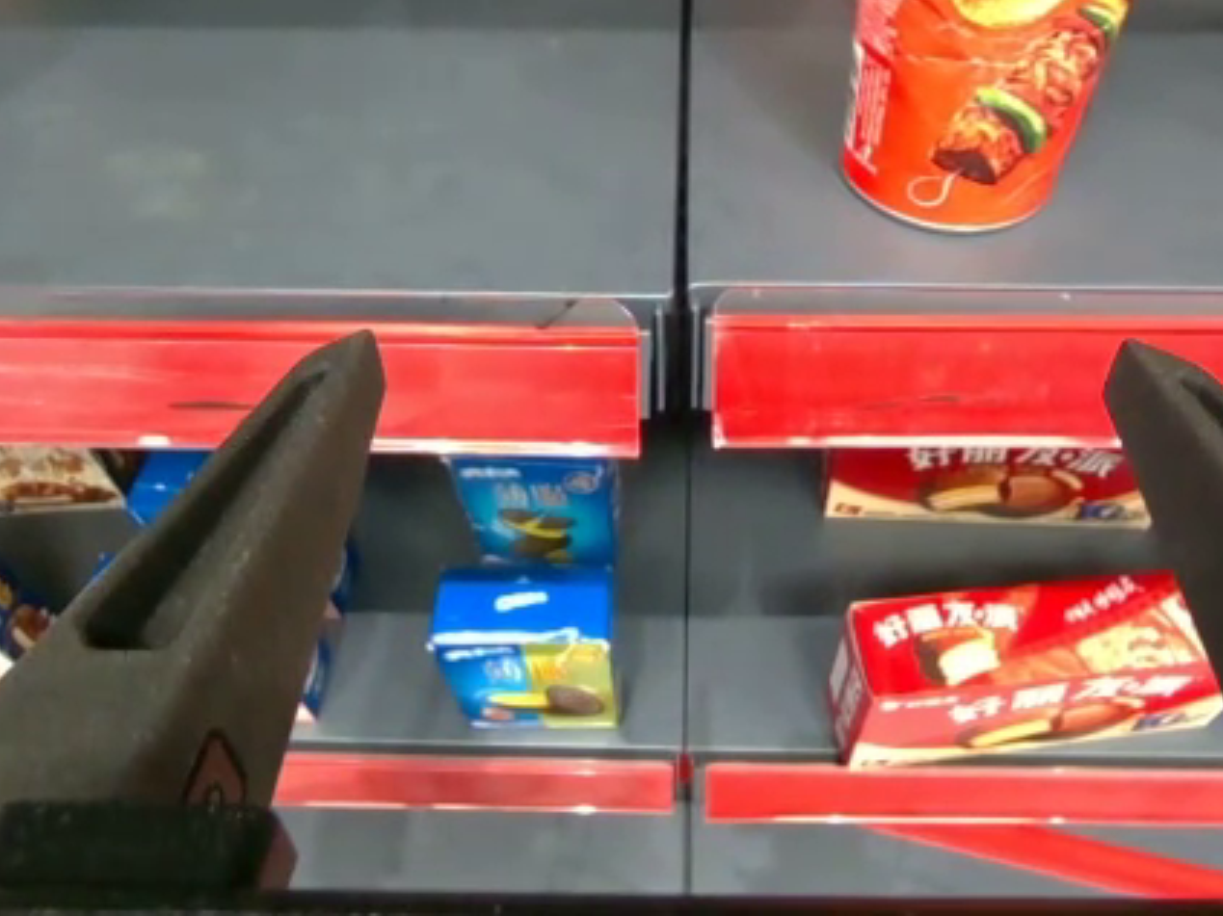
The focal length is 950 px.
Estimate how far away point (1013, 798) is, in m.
0.57
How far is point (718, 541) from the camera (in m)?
0.66
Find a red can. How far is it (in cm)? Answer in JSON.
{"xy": [993, 36], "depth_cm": 23.3}
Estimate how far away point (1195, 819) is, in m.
0.57
